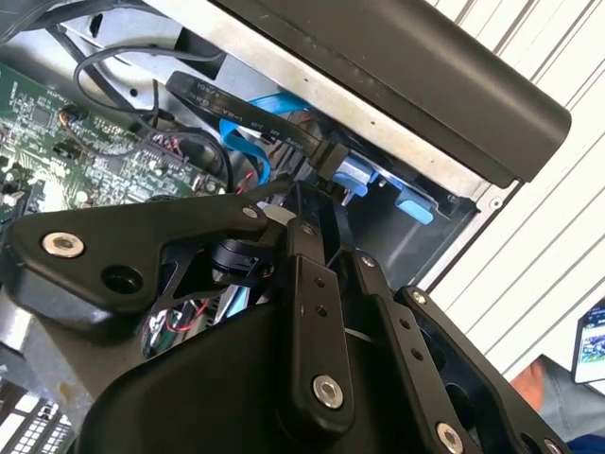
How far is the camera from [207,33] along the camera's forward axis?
122 mm

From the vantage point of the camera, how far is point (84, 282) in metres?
0.064

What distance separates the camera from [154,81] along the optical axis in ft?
0.874

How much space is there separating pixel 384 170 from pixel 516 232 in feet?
0.813

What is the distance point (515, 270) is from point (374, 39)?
0.318 meters

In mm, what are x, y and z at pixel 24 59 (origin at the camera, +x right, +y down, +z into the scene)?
(-200, -120, 267)

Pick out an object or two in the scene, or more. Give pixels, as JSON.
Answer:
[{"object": "blue cable", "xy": [249, 141]}, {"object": "flat black cable", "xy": [319, 151]}]

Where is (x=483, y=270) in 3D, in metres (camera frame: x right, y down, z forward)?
(0.176, 0.043, 0.360)

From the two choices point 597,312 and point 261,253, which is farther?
point 597,312

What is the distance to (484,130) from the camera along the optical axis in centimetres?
13.8

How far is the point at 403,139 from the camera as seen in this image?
5.45 inches

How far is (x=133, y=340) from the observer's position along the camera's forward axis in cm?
7.0

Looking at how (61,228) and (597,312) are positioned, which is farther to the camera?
(597,312)

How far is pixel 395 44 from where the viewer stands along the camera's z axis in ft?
0.413

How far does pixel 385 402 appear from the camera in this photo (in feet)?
0.253

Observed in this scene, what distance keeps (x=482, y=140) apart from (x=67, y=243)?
0.136 m

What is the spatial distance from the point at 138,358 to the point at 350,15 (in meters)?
0.117

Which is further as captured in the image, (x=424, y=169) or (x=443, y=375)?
(x=424, y=169)
